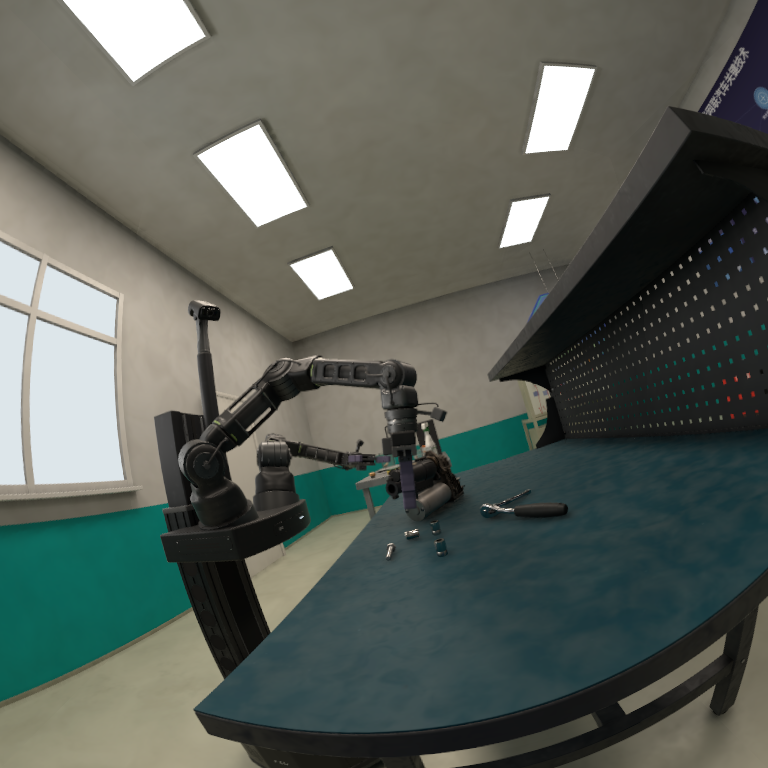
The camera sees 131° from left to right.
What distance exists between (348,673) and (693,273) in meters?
0.871

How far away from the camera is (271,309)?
512.9cm

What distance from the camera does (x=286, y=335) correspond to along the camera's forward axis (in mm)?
6301

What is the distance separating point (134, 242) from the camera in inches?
98.63

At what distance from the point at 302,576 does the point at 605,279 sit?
323.3 centimetres

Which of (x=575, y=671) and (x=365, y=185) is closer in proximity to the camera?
(x=575, y=671)

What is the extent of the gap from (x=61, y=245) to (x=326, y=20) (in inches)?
99.60

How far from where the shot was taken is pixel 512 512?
0.579 meters

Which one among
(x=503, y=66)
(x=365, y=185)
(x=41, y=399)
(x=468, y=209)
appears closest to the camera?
(x=41, y=399)

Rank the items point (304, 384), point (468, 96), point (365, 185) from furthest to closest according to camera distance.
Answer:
point (365, 185)
point (468, 96)
point (304, 384)

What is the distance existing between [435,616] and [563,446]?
46.86 inches

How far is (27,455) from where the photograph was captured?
1.119 meters

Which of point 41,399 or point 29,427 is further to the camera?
point 41,399

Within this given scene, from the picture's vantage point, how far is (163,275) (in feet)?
9.703

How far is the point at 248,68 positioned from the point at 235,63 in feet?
0.354

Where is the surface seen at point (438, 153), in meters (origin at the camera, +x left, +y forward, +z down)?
(-0.549, 2.788, -2.320)

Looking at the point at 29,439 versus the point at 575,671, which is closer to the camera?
the point at 575,671

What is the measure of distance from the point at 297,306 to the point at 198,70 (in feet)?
13.424

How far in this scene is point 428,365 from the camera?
6196 mm

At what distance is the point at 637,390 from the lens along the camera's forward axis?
0.798 m

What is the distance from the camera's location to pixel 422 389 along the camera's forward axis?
6.142 m

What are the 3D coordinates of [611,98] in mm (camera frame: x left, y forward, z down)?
(-2368, 1980, -2972)

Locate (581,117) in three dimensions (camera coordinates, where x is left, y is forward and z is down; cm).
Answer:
(-209.9, 231.0, -283.3)
